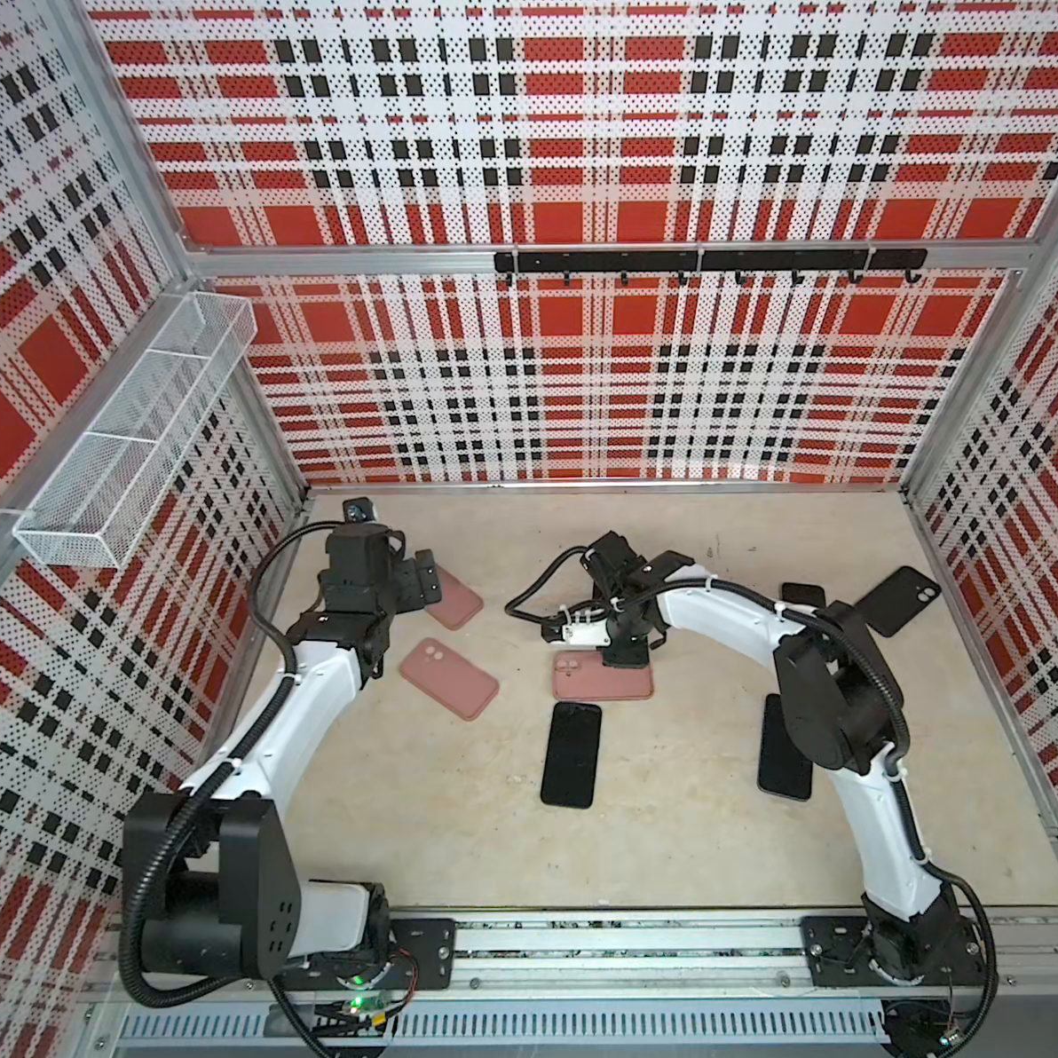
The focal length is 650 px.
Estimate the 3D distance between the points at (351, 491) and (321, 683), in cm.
80.2
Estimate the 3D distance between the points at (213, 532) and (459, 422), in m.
0.439
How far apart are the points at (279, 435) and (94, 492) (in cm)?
47.1
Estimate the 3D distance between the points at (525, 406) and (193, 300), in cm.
51.6
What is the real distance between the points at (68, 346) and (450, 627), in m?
0.597
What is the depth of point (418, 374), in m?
1.094
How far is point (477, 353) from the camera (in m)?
1.064
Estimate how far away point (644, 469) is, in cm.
127.3
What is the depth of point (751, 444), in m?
1.231
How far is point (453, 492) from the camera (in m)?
1.307
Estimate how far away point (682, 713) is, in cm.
94.4
